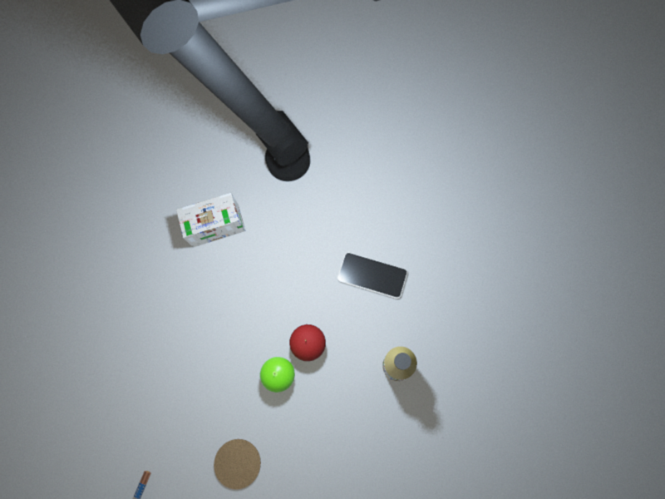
How far would I have to move to get from the coaster at (237, 464) to the box at (210, 219) in a straight line?
1) 499 mm 2) 818 mm 3) 1343 mm 4) 304 mm
=> 1) 499 mm
What's the spatial distance between the surface at (288, 163) and the phone at (372, 275)?
1) 650 mm 2) 442 mm 3) 300 mm
=> 3) 300 mm
Depth estimate for the bottle at (399, 363), please.
1) 980 mm 2) 657 mm
=> 1) 980 mm
how far away is the phone at (372, 275) from the camera in this shot
1) 690 mm 2) 406 mm 3) 1170 mm
=> 3) 1170 mm
How much distance separates the camera from the surface at (598, 404)?
1) 229 mm 2) 499 mm 3) 1087 mm
=> 3) 1087 mm
